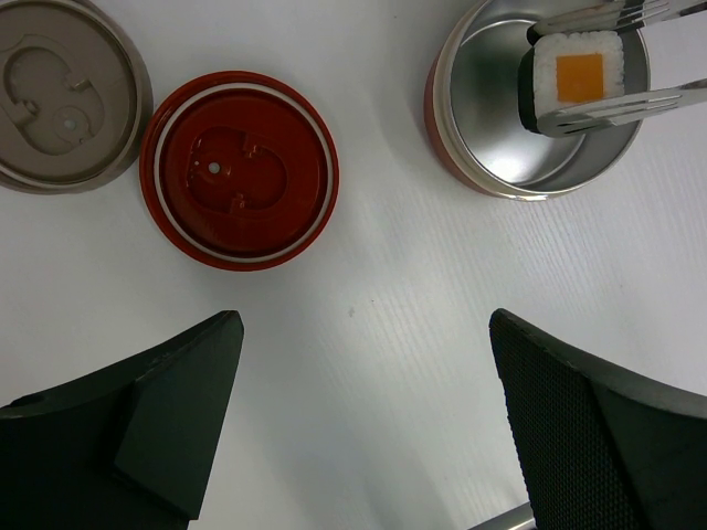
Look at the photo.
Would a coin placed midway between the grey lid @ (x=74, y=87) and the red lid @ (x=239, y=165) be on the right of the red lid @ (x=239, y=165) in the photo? no
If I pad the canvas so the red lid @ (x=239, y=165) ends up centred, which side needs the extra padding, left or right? left
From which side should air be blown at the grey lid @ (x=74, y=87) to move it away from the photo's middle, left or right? right
